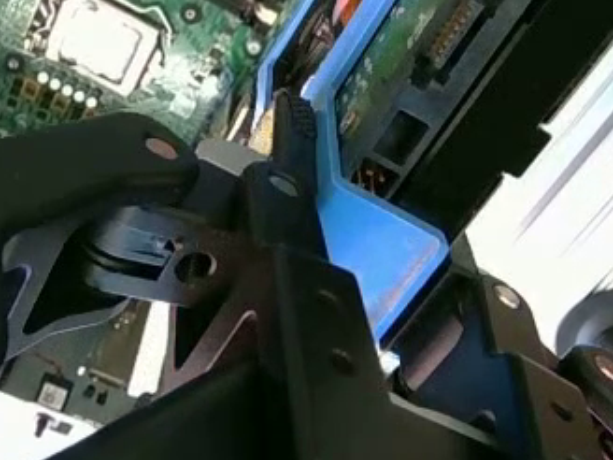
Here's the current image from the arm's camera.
farther object (pixel x=212, y=399 | pixel x=445, y=335) - pixel x=445, y=335
farther object (pixel x=496, y=337 | pixel x=38, y=64) - pixel x=38, y=64
farther object (pixel x=527, y=139 | pixel x=12, y=266) - pixel x=527, y=139
pixel x=301, y=234 z distance from camera - 110 millimetres
pixel x=212, y=399 → pixel x=12, y=266 length - 32 millimetres
